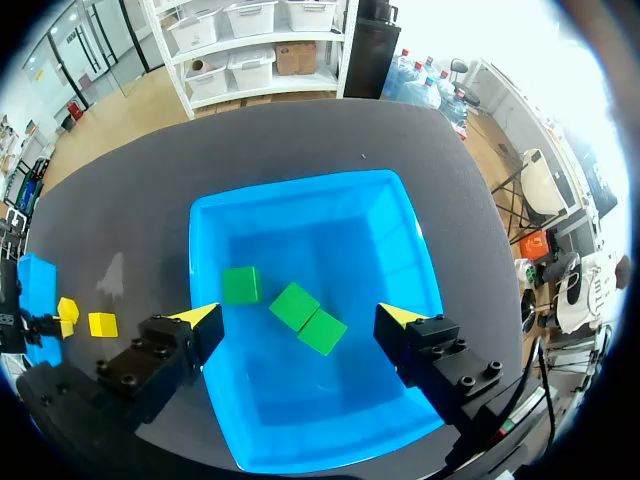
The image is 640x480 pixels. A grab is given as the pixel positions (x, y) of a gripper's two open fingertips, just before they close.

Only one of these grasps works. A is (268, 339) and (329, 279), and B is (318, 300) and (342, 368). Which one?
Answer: A

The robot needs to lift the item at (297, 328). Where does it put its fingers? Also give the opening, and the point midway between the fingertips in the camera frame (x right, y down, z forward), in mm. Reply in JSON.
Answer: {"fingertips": [[287, 339], [327, 296]], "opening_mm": 54, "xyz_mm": [0, 76, 178]}

